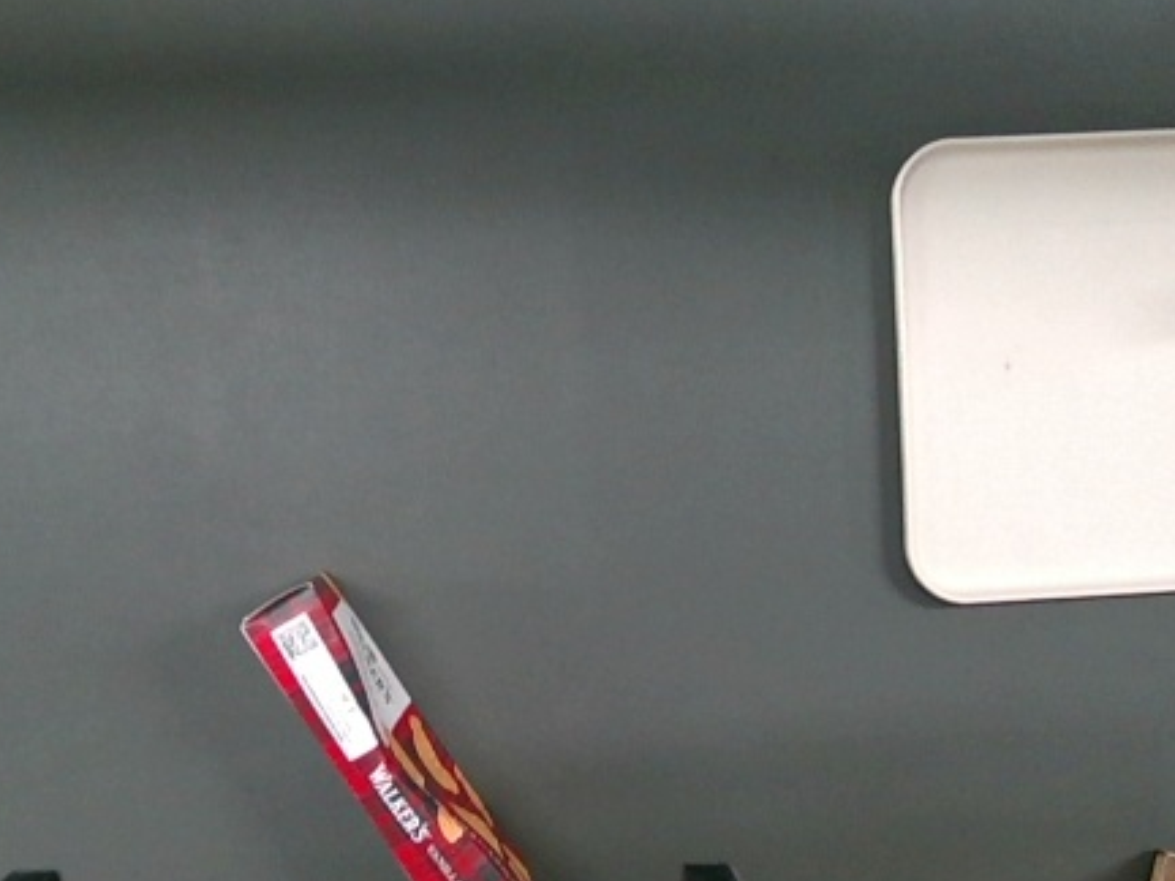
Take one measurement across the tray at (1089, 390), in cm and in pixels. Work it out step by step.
Real size ≈ 26.9 cm
Edge pixels: (1096, 133), (1113, 595)
Apparent size = √((1113 - 1096)² + (595 - 133)²) = 462 px
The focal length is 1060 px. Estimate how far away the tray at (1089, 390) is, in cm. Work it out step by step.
Depth = focal length × real size / apparent size = 1060 × 26.9 / 462 = 61.7 cm
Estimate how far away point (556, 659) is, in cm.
61.3
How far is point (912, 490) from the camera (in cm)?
61.1
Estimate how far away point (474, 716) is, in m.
0.614
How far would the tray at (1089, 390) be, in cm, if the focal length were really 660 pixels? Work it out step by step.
Depth = focal length × real size / apparent size = 660 × 26.9 / 462 = 38.4 cm
